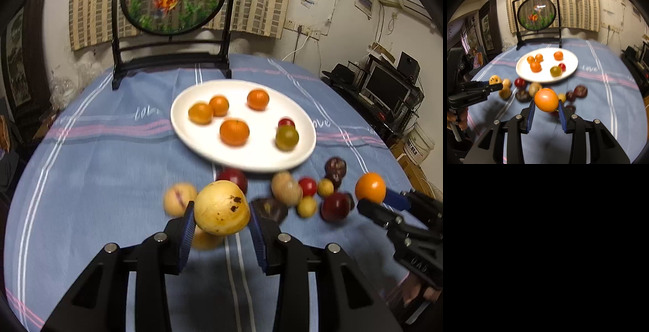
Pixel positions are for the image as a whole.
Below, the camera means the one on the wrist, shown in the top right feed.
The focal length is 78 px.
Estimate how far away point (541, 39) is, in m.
0.534
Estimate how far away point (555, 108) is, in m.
0.107
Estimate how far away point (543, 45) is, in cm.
53.3
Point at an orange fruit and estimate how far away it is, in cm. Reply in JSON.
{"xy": [546, 100], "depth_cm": 10.4}
